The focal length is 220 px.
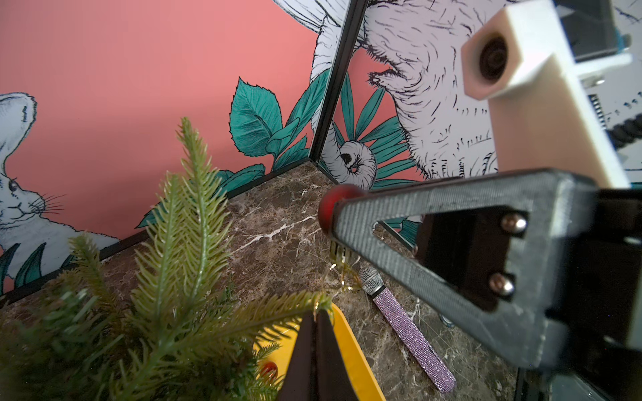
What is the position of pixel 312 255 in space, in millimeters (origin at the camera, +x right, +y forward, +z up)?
(-7, 541, -138)

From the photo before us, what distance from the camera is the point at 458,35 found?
0.438 meters

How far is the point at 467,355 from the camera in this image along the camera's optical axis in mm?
476

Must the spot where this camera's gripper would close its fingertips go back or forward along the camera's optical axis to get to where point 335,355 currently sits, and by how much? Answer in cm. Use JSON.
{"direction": "back", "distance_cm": 2.6}

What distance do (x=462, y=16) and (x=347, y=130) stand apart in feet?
1.179

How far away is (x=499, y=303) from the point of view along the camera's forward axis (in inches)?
2.87

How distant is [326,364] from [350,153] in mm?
699

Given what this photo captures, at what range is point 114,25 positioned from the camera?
30.2 cm

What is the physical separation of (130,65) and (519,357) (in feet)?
1.607

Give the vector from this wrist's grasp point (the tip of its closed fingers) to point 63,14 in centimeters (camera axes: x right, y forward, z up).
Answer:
(-30.0, 17.1, 25.2)

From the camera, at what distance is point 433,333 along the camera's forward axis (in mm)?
488

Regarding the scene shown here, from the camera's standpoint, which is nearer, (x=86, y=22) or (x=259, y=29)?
(x=86, y=22)

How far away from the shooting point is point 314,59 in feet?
1.927

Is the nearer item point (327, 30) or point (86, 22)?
point (86, 22)

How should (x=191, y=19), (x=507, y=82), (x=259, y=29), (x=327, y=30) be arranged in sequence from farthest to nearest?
1. (x=327, y=30)
2. (x=259, y=29)
3. (x=191, y=19)
4. (x=507, y=82)

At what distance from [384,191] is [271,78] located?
0.530 m

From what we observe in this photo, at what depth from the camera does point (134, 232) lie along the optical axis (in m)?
0.488

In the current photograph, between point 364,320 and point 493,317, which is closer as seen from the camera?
point 493,317

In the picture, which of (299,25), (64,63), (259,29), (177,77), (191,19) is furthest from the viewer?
(299,25)

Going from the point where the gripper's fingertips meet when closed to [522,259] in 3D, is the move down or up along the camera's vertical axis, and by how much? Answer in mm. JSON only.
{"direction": "up", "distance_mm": 31}

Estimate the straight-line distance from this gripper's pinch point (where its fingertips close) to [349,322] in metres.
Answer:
0.422

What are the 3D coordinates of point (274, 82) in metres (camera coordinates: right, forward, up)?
(-0.098, 0.541, 0.252)

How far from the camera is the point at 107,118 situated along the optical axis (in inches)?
13.83

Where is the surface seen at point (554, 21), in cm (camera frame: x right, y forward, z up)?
(9.2, 8.6, 6.2)

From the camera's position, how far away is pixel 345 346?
1.303 feet

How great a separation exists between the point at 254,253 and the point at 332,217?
0.459 meters
